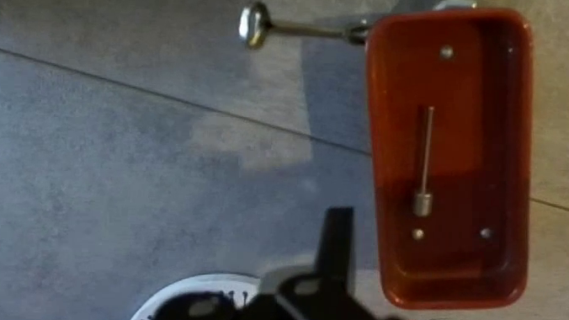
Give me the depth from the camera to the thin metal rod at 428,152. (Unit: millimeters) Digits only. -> 203
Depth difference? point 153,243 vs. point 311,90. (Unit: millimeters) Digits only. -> 37
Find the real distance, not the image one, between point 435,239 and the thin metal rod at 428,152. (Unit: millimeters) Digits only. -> 33
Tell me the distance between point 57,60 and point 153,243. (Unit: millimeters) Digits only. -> 82
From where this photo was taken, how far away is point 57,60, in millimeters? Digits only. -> 255
